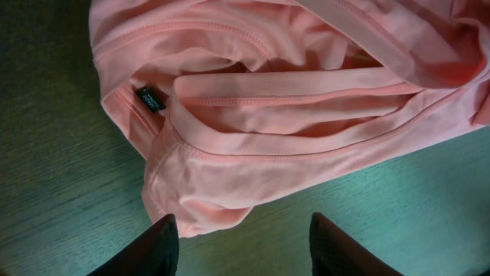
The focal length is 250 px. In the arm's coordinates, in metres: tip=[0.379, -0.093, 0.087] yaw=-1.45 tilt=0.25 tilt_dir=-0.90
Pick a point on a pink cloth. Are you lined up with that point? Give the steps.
Pink cloth: pixel (311, 87)
Spot straight below the gripper: (222, 158)
Gap right in the image: about 0.061 m
Gap up in the image: about 0.042 m
Image right, in the arm's axes = (cos(yaw), sin(yaw)) = (cos(-1.45), sin(-1.45)) = (0.121, -0.993)
Image up, in the arm's axes = (-sin(yaw), cos(yaw)) = (0.993, 0.121)
Move = gap right * image right + gap up * image up = 0.061 * (0.121, -0.993) + 0.042 * (0.993, 0.121) = (0.049, -0.055) m
New position = tip + move = (0.379, -0.093) + (0.049, -0.055) = (0.428, -0.148) m
Length of the move = sqrt(0.049^2 + (-0.055)^2) = 0.074 m
Lined up (within 0.02 m)? 0.074 >= 0.02, so no
